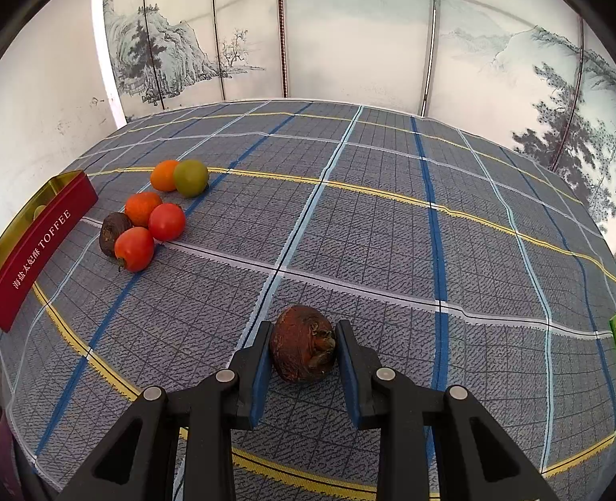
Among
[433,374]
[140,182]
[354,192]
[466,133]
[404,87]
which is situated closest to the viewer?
[433,374]

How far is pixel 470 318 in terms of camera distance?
4.97 inches

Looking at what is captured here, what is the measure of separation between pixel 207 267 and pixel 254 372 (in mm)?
102

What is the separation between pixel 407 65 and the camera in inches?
22.32

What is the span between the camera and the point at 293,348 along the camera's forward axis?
0.295 feet

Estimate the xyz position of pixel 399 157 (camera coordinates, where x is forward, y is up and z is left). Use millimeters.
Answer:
(268, 112, -109)

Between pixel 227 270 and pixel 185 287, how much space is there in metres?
0.031

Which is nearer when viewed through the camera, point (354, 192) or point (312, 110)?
point (354, 192)

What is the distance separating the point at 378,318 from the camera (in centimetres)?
13.0

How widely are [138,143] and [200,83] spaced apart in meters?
0.935

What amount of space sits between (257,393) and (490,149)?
514 millimetres

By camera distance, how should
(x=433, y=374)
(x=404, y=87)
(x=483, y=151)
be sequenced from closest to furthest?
(x=433, y=374)
(x=483, y=151)
(x=404, y=87)

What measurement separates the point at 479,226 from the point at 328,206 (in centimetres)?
14.1

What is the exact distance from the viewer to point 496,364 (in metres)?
0.103

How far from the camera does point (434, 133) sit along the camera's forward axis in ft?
1.147

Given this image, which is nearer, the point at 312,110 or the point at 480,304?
the point at 480,304

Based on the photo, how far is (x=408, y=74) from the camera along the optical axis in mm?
588

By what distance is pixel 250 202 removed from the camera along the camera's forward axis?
205mm

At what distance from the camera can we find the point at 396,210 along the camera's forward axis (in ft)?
0.642

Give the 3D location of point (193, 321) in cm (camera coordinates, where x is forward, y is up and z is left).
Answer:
(12.9, -4.1, 6.7)

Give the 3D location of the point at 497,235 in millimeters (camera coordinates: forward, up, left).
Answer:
(179, 17, -175)

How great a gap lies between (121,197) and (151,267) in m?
0.157
